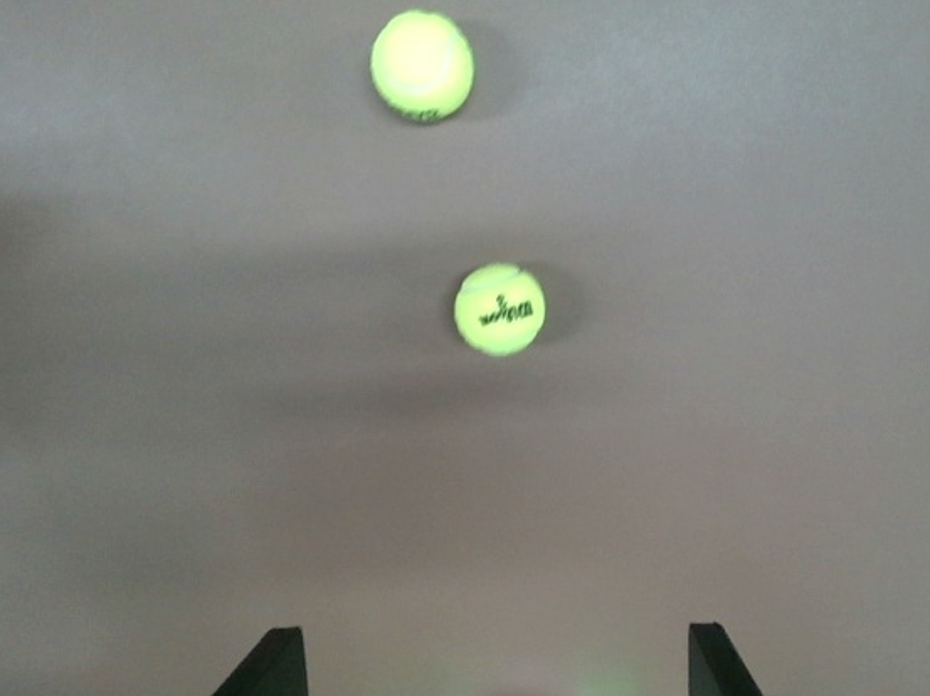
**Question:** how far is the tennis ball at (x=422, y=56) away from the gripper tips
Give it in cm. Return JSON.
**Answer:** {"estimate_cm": 39.1}

